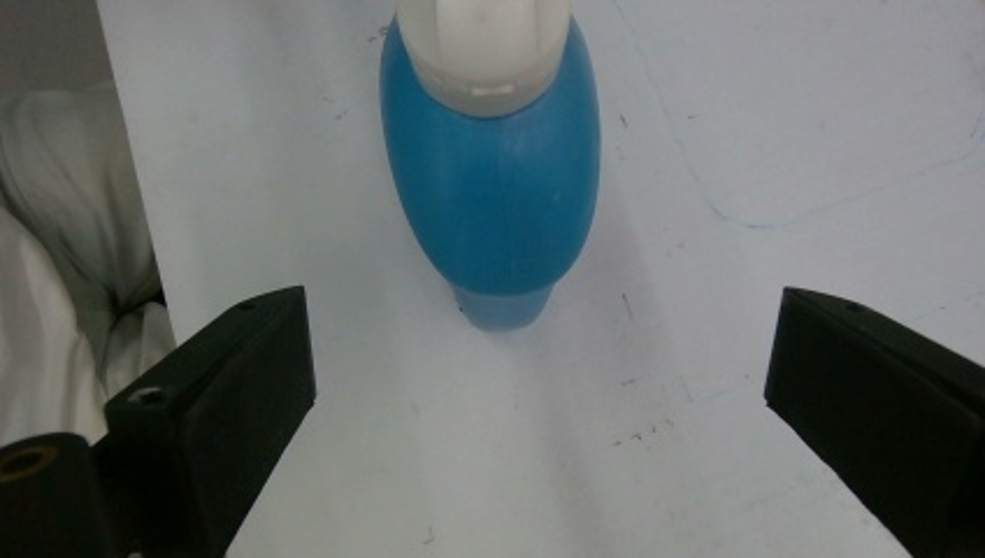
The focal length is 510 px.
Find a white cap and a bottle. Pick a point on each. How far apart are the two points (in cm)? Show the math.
White cap: at (484, 43), depth ≈ 8.9 cm
Bottle: at (486, 80), depth ≈ 9.2 cm
Difference in the image plane ≈ 0.5 cm
Depth difference = 9.2 - 8.9 = 0.3 cm
Distance = sqrt(difference in the image plane^2 + depth difference^2) = sqrt(0.5^2 + 0.3^2) = 0.6 cm
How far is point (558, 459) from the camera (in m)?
0.258
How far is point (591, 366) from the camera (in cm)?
26.6
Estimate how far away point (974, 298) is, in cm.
26.6
